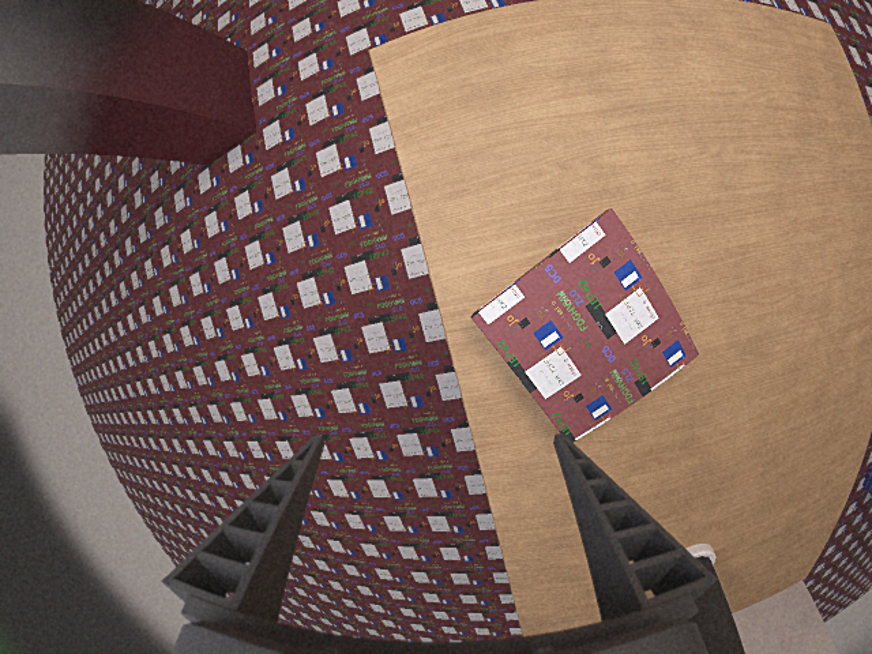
In gripper-forward terms, how far away is the box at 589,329 from the tips? I need it in inches. Round it.
Answer:
Approximately 8 inches.
In gripper-forward terms, how far away is the point at 492,402 from the tips? I need it in inches. Round it.
Answer:
Approximately 9 inches.
In gripper-forward terms, how far away is the point at 488,387 from the tips? I need it in inches. Round it.
Answer:
Approximately 9 inches.
In gripper-forward terms, how far away is the point at 491,83 from the tips? I need it in inches. Round it.
Answer:
Approximately 11 inches.
